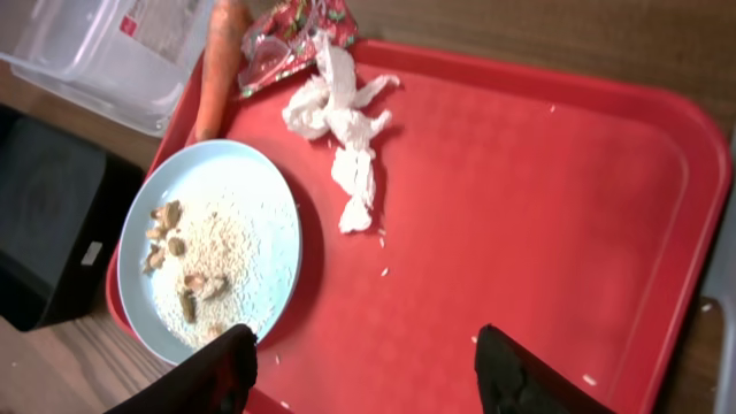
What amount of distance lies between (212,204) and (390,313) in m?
0.18

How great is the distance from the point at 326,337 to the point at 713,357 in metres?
0.23

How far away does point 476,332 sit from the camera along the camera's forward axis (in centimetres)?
24.1

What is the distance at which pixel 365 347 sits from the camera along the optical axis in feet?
0.86

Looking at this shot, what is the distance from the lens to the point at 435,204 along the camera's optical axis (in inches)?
10.48

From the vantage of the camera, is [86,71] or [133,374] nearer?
[86,71]

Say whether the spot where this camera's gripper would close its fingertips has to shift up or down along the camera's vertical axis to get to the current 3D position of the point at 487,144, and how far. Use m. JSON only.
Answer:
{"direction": "up", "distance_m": 0.078}

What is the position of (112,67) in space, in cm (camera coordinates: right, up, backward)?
(-20.0, 11.0, -29.3)

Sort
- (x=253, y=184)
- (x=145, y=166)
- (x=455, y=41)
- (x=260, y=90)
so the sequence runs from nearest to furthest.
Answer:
(x=455, y=41), (x=253, y=184), (x=260, y=90), (x=145, y=166)

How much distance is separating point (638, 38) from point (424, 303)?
0.744 feet

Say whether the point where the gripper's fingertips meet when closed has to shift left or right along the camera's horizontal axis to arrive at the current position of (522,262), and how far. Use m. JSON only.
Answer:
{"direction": "right", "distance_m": 0.102}

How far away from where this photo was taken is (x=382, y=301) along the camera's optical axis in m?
0.27

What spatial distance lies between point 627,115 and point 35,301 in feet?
1.80

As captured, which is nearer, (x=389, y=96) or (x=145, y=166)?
(x=389, y=96)

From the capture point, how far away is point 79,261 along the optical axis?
13.45 inches

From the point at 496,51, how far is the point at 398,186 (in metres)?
0.12

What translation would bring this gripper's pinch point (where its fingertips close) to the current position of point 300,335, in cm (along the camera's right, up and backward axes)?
(-4.8, -6.3, -18.6)

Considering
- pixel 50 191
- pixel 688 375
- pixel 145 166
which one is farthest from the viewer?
pixel 50 191

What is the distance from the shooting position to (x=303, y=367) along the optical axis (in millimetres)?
276

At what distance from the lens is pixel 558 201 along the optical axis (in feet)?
0.79

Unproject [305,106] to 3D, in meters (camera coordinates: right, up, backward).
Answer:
(-0.045, 0.076, -0.285)

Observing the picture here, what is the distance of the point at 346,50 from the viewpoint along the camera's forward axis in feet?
1.00

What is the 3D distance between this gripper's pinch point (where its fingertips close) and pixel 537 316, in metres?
0.18

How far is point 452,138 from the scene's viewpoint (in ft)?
0.89

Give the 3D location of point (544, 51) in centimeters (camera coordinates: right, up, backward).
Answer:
(12.8, 11.0, -26.4)

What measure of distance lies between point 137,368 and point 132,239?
0.12 metres
